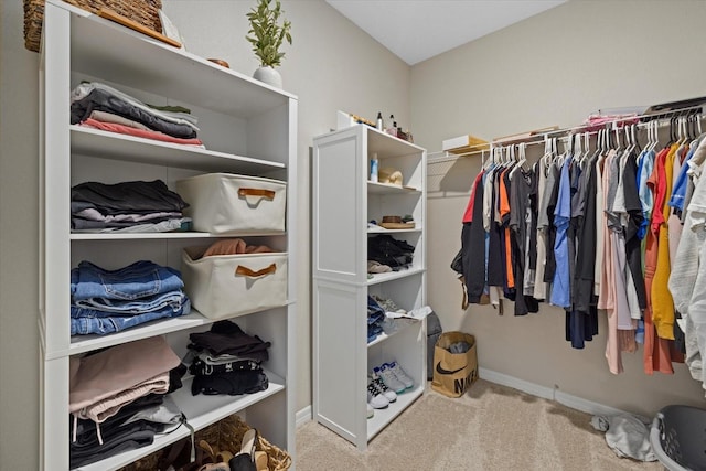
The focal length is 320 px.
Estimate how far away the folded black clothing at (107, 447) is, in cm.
101.1
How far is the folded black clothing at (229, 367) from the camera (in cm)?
138.2
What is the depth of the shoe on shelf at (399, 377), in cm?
233.7
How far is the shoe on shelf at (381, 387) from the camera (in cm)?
221.7
